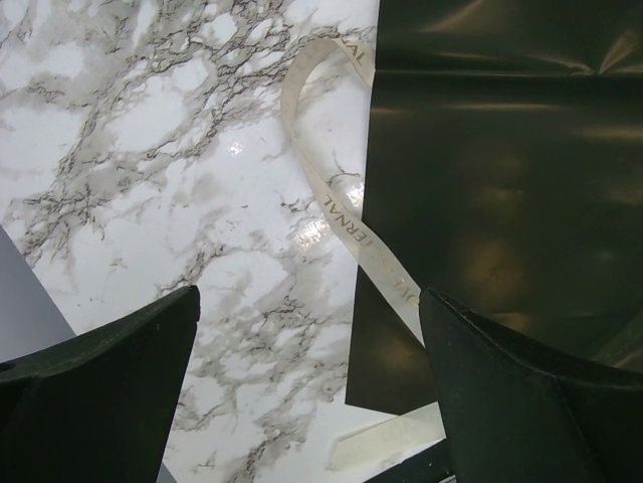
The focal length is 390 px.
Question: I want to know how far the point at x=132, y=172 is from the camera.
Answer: Roughly 341 millimetres from the viewpoint.

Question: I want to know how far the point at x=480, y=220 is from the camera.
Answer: Roughly 275 millimetres from the viewpoint.

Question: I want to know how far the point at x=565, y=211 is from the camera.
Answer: Roughly 261 millimetres from the viewpoint.

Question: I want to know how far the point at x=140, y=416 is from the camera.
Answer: Roughly 104 millimetres from the viewpoint.

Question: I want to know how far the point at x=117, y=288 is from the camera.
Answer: Roughly 359 millimetres from the viewpoint.

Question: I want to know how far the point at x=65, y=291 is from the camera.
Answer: Roughly 373 millimetres from the viewpoint.

